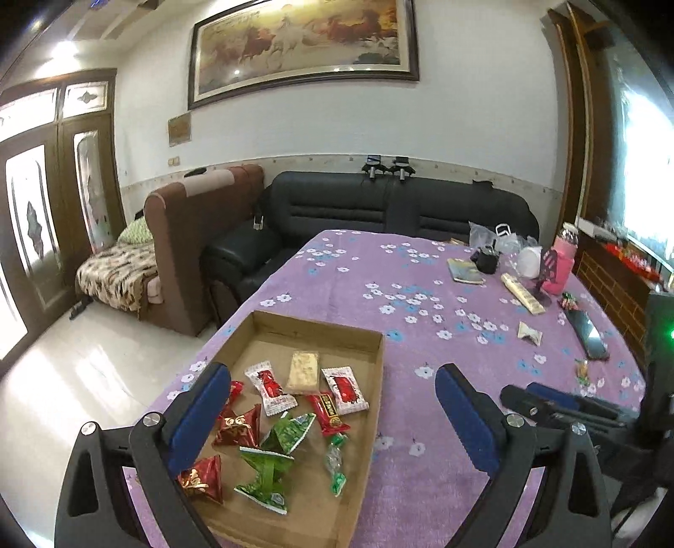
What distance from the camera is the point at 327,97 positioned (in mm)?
1449

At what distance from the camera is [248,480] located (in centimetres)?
19.9

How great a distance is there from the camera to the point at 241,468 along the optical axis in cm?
20.9

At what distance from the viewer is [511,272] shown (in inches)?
23.52

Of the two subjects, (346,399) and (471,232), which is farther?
(471,232)

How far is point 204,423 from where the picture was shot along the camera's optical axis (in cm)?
8.0

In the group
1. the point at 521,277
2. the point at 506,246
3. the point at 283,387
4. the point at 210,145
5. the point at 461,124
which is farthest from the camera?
the point at 210,145

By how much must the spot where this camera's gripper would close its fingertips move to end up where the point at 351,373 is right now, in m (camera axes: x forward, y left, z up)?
(0.195, -0.024, -0.074)

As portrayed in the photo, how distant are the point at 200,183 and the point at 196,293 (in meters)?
0.631

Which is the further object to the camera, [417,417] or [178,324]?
[178,324]

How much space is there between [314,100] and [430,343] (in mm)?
1825

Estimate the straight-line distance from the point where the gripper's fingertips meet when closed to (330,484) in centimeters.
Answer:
17.3

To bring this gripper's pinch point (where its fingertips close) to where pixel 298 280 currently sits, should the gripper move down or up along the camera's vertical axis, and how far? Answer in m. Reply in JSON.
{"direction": "up", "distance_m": 0.055}

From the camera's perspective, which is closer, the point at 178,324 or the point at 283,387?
the point at 283,387

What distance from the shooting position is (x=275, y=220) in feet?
5.428

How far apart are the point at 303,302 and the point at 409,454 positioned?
322 mm

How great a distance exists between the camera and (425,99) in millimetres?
1300

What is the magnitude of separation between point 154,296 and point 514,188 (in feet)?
8.243

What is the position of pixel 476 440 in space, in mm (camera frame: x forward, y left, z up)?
(69, -50, -52)

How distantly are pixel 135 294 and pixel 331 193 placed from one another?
142.6 cm

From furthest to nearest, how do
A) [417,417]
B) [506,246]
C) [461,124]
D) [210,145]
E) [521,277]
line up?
1. [210,145]
2. [461,124]
3. [506,246]
4. [521,277]
5. [417,417]

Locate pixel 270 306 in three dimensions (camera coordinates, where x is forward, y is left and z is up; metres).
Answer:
(0.461, 0.113, -0.028)

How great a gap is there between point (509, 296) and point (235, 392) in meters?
0.583

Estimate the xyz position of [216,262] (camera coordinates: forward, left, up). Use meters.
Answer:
(1.325, 0.643, 0.154)

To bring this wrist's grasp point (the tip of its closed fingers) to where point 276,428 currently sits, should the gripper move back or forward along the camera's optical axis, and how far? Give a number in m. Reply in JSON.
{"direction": "forward", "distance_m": 0.091}

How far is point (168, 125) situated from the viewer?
174.7 centimetres

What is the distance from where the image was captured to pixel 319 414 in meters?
0.262
